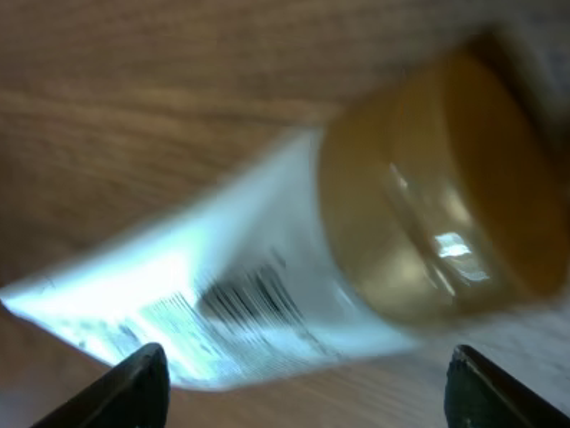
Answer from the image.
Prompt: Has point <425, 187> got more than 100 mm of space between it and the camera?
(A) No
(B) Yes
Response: A

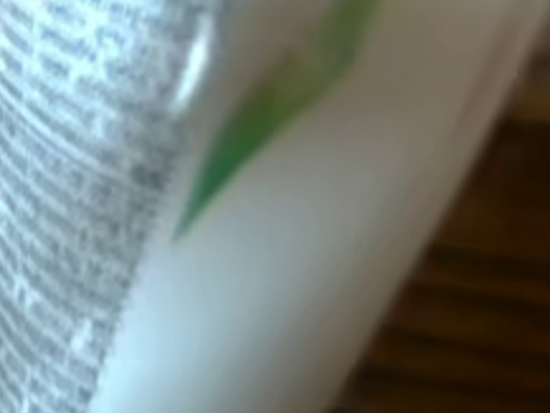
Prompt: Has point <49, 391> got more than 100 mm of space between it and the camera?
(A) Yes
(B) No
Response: B

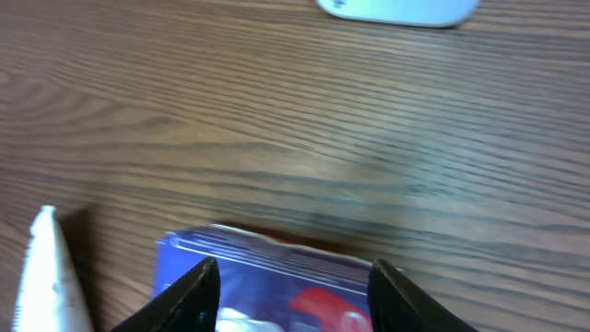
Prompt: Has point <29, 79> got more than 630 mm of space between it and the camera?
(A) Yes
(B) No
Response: B

